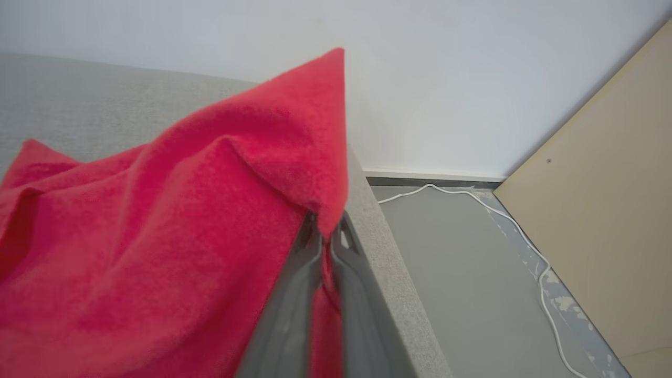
Quick one: depth of the spot at pixel x=334, y=14, in inches? Answer in a sentence.
The depth is 16.7in.

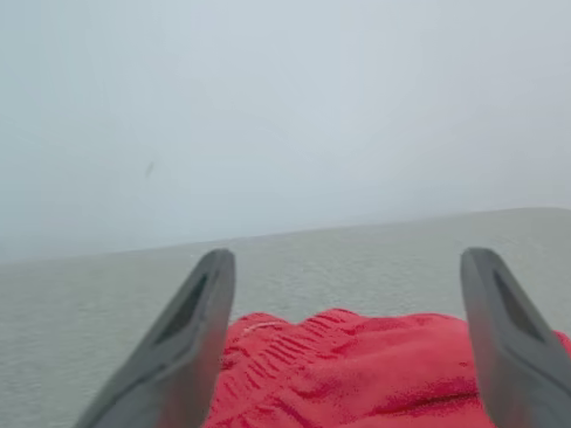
Quick one: depth of the spot at pixel x=32, y=53, in inches? Answer in a sentence.
The depth is 16.7in.

